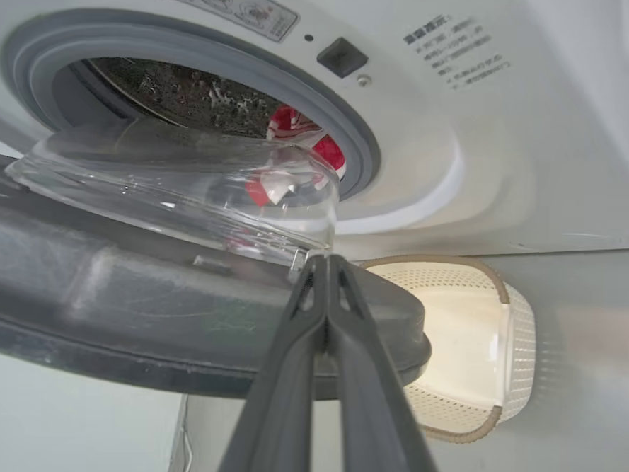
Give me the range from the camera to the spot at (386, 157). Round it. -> about 0.28 meters
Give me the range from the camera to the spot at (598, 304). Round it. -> about 0.42 meters
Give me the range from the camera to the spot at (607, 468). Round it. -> about 0.35 meters
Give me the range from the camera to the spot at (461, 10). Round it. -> about 0.14 meters
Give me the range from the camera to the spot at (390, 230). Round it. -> about 0.43 meters
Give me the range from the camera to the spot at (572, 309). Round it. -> about 0.44 meters
